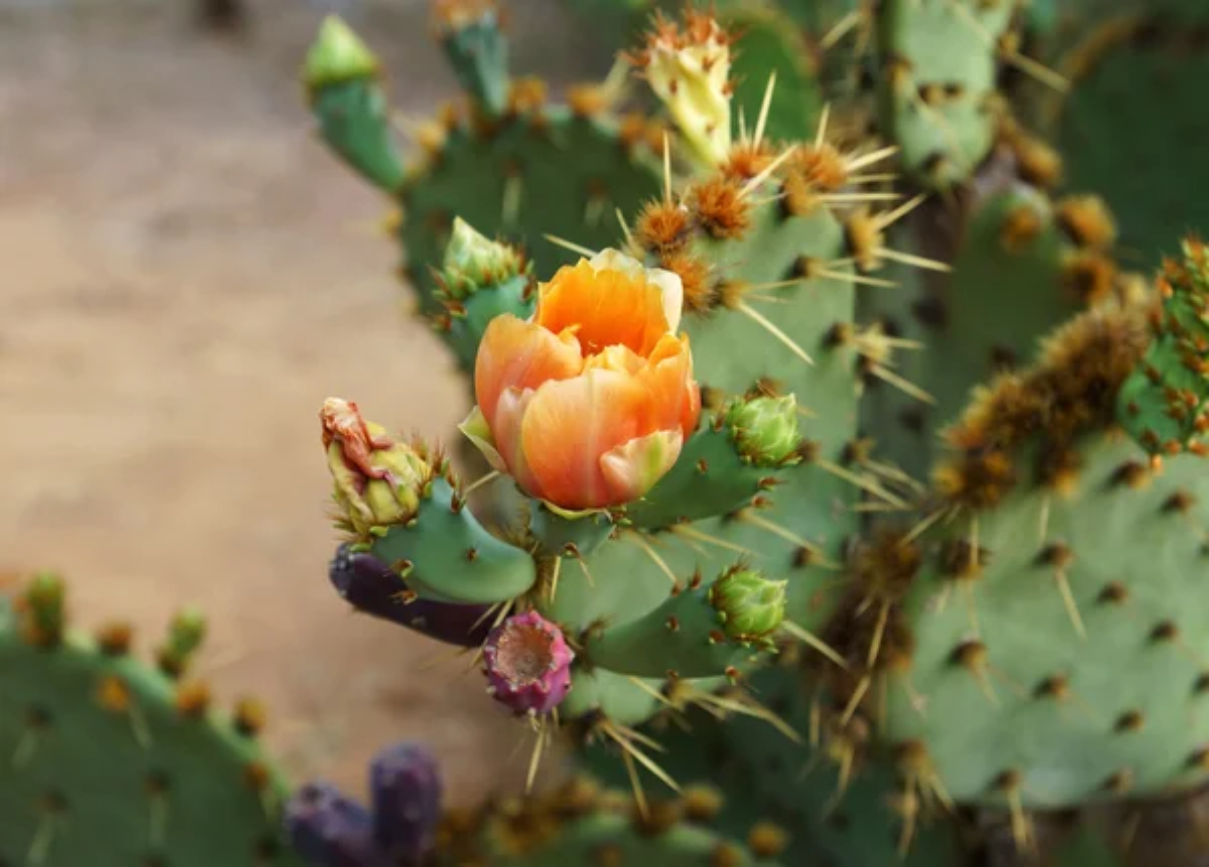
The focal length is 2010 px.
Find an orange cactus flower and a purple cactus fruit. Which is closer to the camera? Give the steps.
Orange cactus flower: at (589, 386), depth ≈ 51.6 cm
Purple cactus fruit: at (393, 605), depth ≈ 65.4 cm
Compare the depths: 51.6 < 65.4
Closer: orange cactus flower
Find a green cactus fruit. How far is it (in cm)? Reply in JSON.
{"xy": [696, 630], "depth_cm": 60.1}
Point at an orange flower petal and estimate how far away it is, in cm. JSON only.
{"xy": [581, 434], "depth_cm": 52.2}
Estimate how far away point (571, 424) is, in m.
0.520
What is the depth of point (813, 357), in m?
0.763
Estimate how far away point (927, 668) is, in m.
0.841
